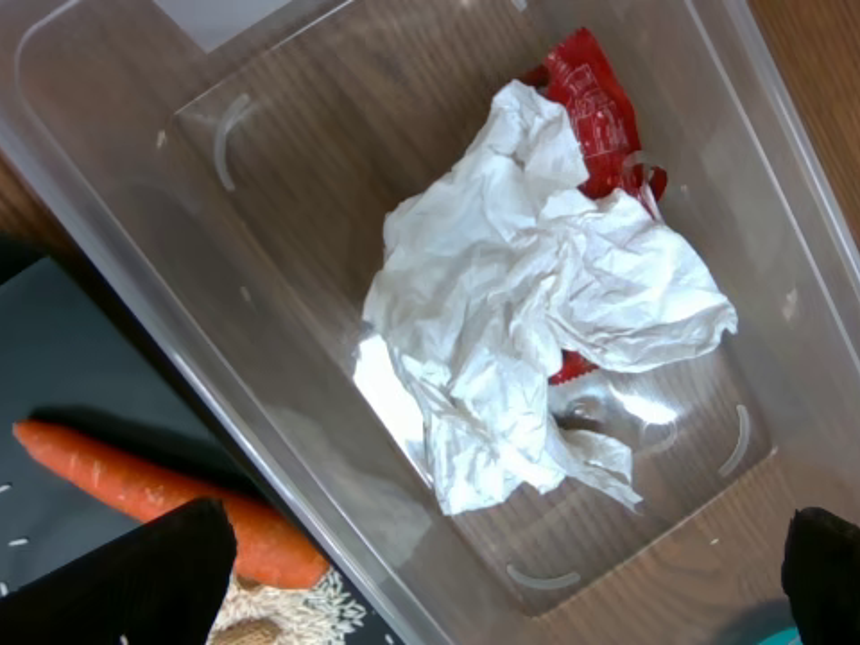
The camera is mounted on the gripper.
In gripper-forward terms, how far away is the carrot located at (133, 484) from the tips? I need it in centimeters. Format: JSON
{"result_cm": 10.6}

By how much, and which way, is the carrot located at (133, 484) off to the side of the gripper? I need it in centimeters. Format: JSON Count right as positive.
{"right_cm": -14.9}

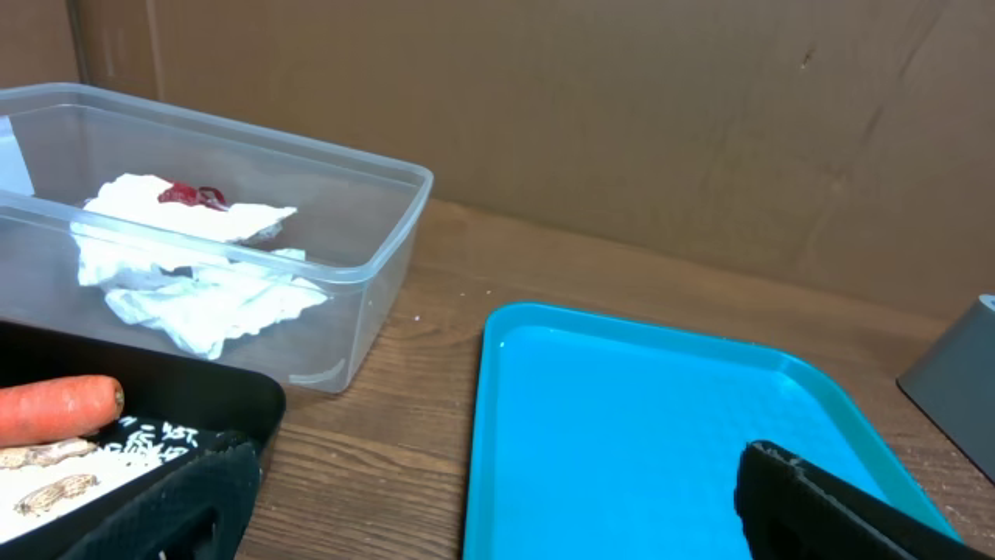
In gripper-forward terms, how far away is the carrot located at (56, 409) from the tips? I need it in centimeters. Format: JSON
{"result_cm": 11.4}

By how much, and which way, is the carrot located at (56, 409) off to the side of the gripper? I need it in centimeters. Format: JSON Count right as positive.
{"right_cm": -21.0}

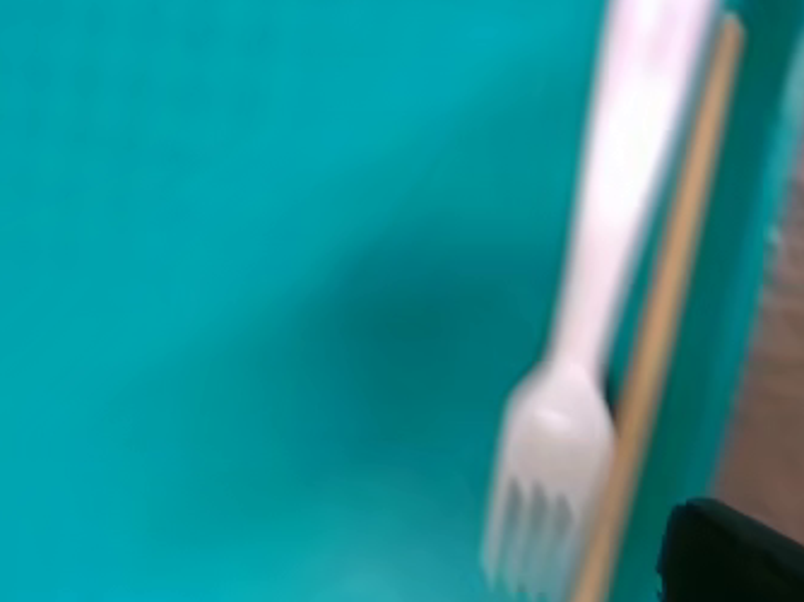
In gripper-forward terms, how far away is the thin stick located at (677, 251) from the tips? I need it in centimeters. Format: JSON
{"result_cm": 9.9}

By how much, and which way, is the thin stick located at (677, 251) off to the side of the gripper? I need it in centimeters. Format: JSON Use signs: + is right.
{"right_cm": 9.2}

